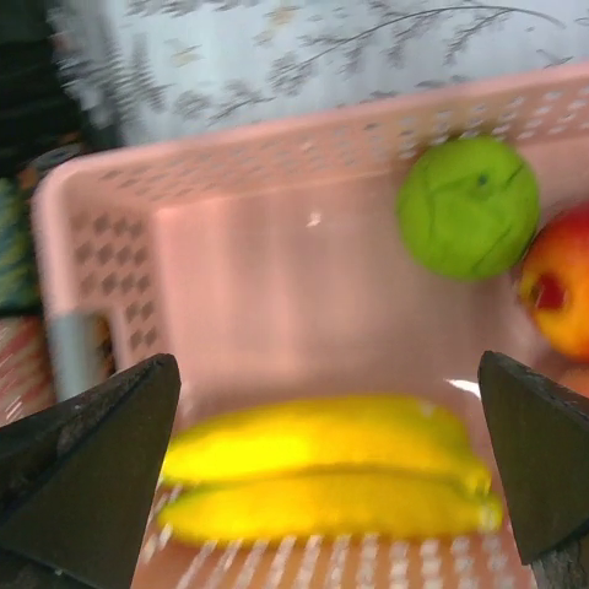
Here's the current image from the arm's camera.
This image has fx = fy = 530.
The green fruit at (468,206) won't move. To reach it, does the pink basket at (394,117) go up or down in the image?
down
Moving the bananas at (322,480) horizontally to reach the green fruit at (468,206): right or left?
right
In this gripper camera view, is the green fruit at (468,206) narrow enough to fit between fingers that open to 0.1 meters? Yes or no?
yes
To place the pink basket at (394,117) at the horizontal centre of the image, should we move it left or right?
left
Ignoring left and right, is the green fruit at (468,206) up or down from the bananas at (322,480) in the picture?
up
